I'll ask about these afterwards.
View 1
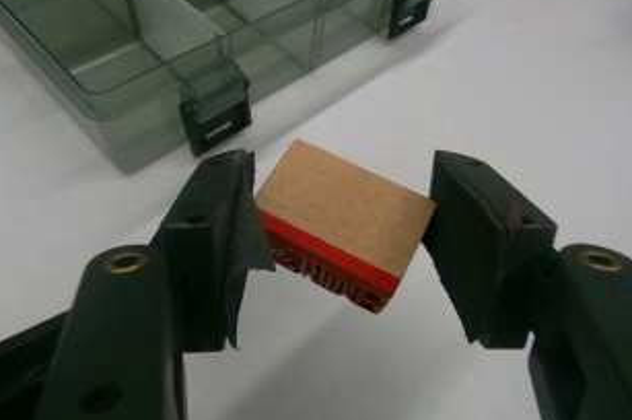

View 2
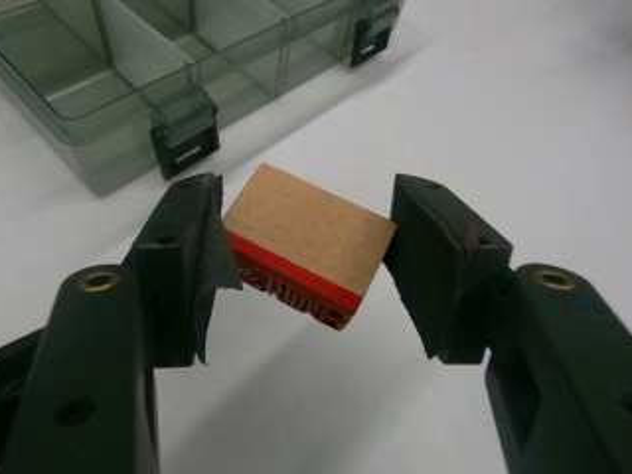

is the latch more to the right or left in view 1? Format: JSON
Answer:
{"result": "left"}
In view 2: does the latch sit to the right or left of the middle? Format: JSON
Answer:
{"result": "left"}
